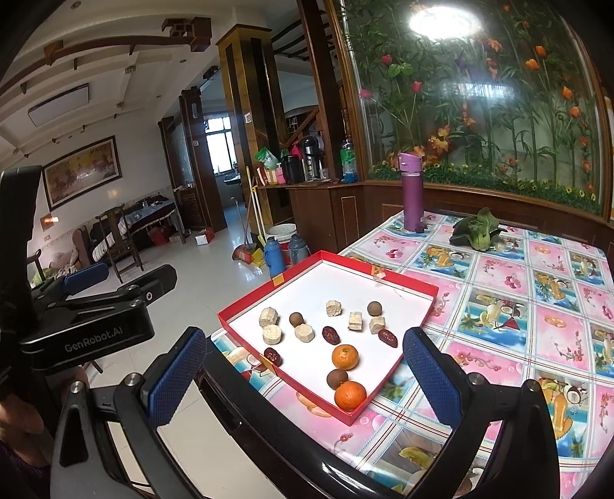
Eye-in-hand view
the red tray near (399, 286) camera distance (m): 0.380
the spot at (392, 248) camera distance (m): 0.538
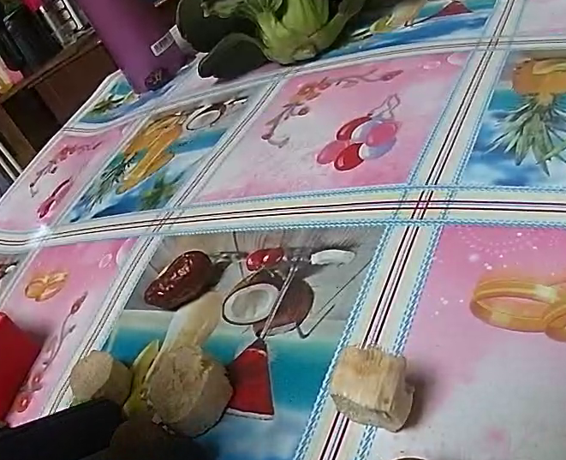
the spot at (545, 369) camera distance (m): 0.119
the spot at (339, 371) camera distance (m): 0.124
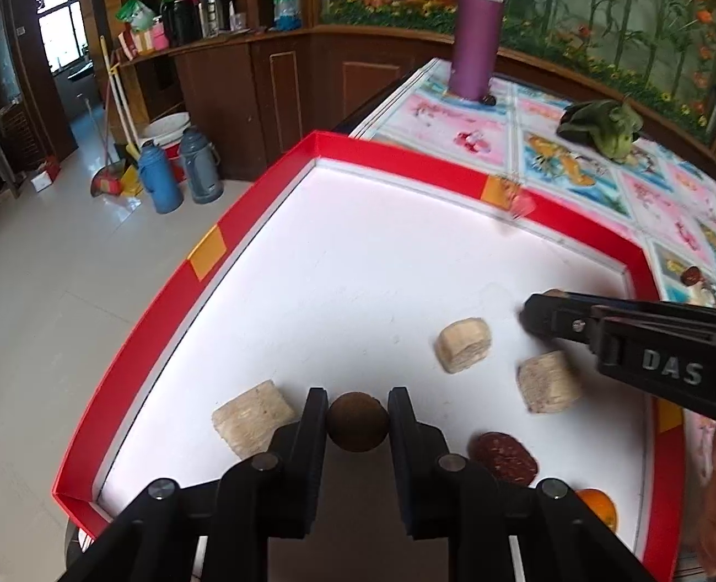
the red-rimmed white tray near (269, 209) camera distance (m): 0.190
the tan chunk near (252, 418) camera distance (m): 0.101
